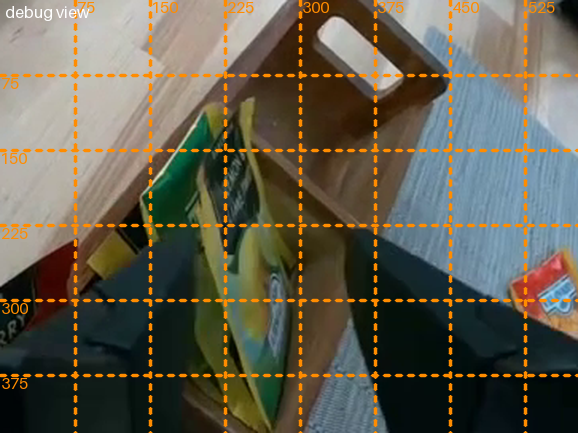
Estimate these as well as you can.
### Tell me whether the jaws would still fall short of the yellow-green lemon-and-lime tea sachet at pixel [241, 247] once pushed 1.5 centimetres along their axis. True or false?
True.

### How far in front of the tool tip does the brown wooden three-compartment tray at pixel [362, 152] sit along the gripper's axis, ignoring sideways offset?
Approximately 11.9 centimetres.

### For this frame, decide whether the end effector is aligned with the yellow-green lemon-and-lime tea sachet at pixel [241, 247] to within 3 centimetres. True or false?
True.

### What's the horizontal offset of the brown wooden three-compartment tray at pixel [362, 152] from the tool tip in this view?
4.5 centimetres to the right.

